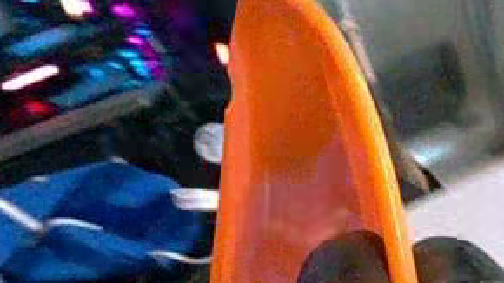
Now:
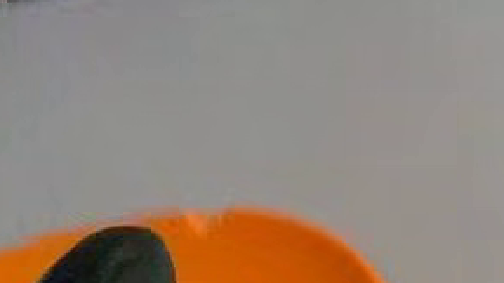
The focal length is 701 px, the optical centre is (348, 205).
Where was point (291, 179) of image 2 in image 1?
out of view
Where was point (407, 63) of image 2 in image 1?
out of view
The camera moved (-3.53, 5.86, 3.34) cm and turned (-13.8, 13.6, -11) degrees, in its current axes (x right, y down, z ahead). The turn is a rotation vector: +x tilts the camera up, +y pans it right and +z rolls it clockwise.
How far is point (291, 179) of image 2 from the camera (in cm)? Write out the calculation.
Same point in image 1: out of view, so can't triangulate
Depth by eye ≈ 29.7 cm
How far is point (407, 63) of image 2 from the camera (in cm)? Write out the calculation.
Same point in image 1: out of view, so can't triangulate
Depth by eye ≈ 38.0 cm
